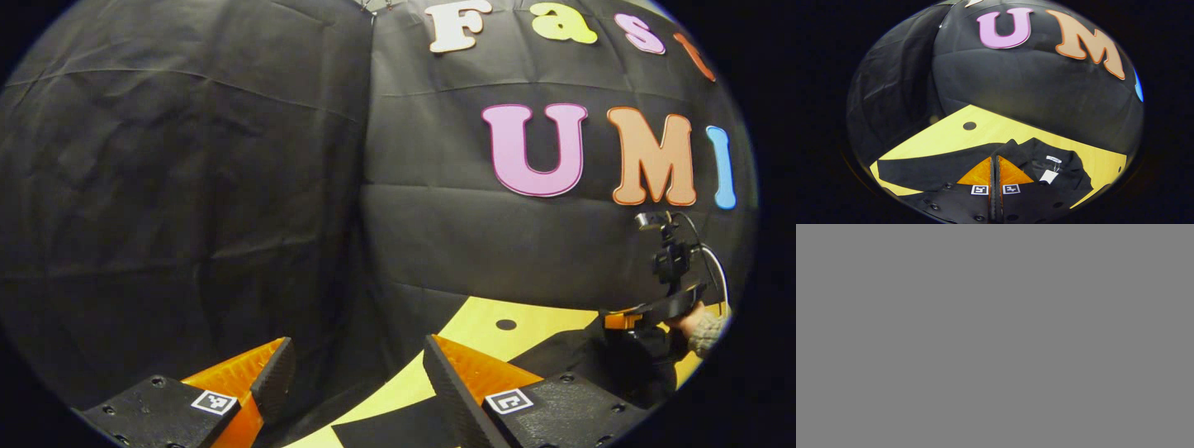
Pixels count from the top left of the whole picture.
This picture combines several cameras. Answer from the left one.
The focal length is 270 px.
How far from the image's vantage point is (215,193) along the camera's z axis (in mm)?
386

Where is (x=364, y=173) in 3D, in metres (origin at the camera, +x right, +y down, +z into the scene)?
(-0.115, -0.200, 0.896)

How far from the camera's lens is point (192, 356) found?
1.016ft

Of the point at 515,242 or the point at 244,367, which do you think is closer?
the point at 244,367

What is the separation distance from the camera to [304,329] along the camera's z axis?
0.59 meters

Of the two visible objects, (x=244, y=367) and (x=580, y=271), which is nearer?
(x=244, y=367)

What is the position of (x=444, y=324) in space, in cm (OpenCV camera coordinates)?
(16.3, 37.6, 80.2)

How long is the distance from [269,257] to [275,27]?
68.3 cm

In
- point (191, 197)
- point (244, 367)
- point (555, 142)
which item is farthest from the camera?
point (555, 142)

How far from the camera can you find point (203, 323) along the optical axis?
0.35 metres

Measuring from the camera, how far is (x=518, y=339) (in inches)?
18.05

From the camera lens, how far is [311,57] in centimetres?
57.0

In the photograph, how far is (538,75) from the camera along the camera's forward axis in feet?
1.86

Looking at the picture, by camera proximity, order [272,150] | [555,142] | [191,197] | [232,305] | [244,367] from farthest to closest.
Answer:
[555,142]
[272,150]
[232,305]
[191,197]
[244,367]

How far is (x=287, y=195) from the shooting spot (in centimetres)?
55.4

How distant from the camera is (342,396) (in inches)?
28.28

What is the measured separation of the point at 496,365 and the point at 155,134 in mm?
520

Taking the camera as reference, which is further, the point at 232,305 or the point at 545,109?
the point at 545,109

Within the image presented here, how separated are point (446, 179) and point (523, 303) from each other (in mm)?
483

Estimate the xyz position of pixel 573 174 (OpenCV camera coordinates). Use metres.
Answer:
(0.476, -0.139, 0.573)

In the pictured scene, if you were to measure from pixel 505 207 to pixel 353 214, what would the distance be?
1.472ft

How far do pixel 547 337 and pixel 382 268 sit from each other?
0.60 m

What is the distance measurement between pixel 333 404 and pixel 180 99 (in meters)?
1.03
